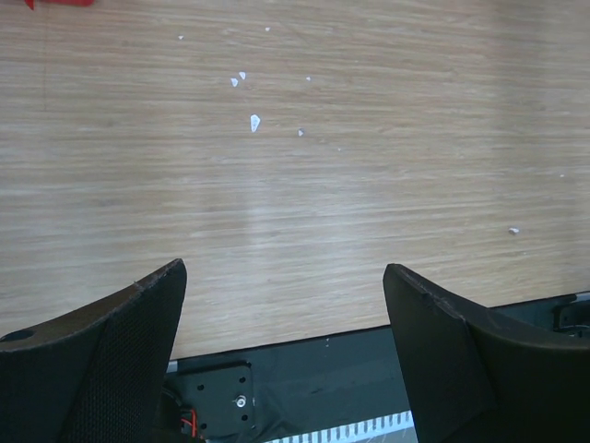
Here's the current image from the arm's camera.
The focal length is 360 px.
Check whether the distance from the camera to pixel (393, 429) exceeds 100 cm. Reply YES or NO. NO.
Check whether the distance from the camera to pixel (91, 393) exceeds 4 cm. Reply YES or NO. YES.
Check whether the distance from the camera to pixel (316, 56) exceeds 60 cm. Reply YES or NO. NO.
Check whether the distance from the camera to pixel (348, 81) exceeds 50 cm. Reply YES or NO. NO.
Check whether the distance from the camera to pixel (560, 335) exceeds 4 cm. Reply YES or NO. YES.
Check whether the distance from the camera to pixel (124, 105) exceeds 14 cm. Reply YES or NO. YES.
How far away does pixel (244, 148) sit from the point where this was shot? 34.8 cm.
